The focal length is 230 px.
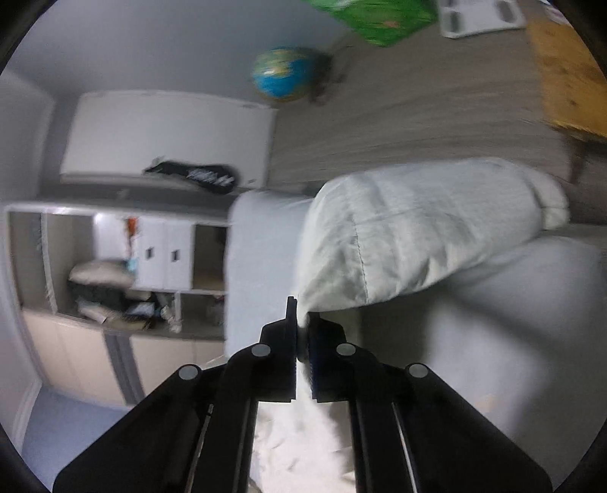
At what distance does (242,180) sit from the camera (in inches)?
69.36

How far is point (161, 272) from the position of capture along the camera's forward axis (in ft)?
4.43

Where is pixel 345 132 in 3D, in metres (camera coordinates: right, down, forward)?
(0.186, -0.496, 0.913)

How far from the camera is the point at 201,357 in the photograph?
1.46 meters

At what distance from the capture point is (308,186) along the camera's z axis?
1.19 m

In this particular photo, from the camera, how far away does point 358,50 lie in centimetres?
80.1

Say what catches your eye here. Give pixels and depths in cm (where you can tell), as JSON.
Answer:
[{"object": "green bag", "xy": [379, 14]}, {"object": "bed", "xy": [493, 322]}, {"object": "globe", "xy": [282, 74], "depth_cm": 83.7}, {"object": "wooden bench", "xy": [569, 87]}]

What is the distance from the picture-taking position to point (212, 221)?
135.9 cm

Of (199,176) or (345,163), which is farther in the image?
(199,176)

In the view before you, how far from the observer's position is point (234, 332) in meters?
0.81

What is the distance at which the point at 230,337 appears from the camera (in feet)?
2.92

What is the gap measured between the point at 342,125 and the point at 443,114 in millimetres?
521

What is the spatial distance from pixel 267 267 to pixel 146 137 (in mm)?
1743

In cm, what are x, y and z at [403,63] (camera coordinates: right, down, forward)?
(35.9, -64.7, 57.7)

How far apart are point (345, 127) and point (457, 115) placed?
54.3 centimetres

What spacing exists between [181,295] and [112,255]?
77.4cm

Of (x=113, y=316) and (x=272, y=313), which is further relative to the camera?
(x=113, y=316)

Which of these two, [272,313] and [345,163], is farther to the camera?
[345,163]
